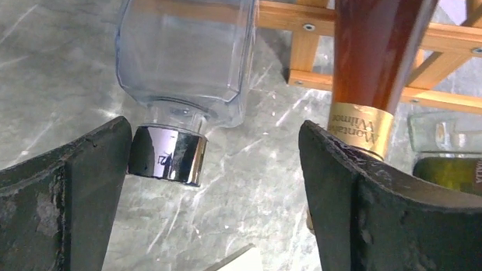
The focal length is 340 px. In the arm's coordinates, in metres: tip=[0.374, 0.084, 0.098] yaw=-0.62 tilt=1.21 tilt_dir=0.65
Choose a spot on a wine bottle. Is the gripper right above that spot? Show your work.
Wine bottle: pixel (386, 15)
Where the gripper would land: (214, 126)
Offset right in the picture ≈ 0.060 m
Offset up in the picture ≈ 0.052 m
Picture right, in the arm's axes = (cos(yaw), sin(yaw)) = (cos(-0.62), sin(-0.62)) = (0.814, -0.581)
Picture up, in the arm's axes = (-sin(yaw), cos(yaw)) = (0.581, 0.814)
Move = offset right × picture right + offset up × picture up = 0.060 × (0.814, -0.581) + 0.052 × (0.581, 0.814) = (0.079, 0.007) m
New position = tip + move = (0.374, 0.084) + (0.079, 0.007) = (0.453, 0.091) m
Length of the move = √(0.079² + 0.007²) = 0.079 m
Lined up (within 0.02 m)? 0.079 ≥ 0.02, so no
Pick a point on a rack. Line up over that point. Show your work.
Rack: pixel (280, 15)
Where the gripper would land: (214, 126)
Offset right in the picture ≈ 0.058 m
Offset up in the picture ≈ 0.074 m
Picture right, in the arm's axes = (cos(yaw), sin(yaw)) = (cos(-0.62), sin(-0.62)) = (0.814, -0.581)
Picture up, in the arm's axes = (-sin(yaw), cos(yaw)) = (0.581, 0.814)
Move = offset right × picture right + offset up × picture up = 0.058 × (0.814, -0.581) + 0.074 × (0.581, 0.814) = (0.090, 0.027) m
New position = tip + move = (0.374, 0.084) + (0.090, 0.027) = (0.464, 0.111) m
Length of the move = √(0.090² + 0.027²) = 0.094 m
Lined up already (within 0.02 m)? 0.094 ≥ 0.02, so no
